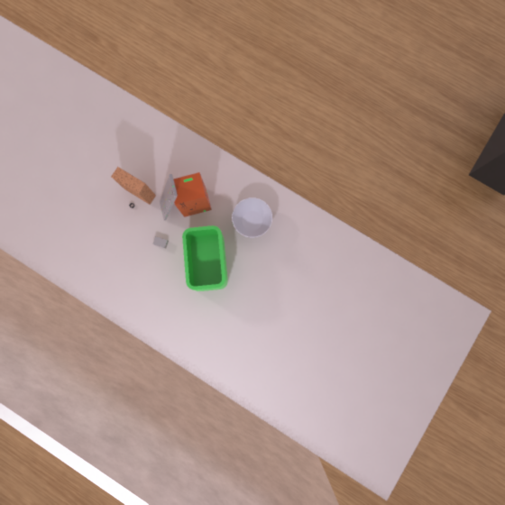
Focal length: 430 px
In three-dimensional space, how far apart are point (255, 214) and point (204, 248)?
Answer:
0.167 metres
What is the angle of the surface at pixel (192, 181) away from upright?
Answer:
90 deg
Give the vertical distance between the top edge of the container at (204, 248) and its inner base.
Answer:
0.081 metres
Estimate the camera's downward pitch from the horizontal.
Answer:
82 deg
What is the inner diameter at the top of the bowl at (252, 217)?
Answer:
0.103 metres
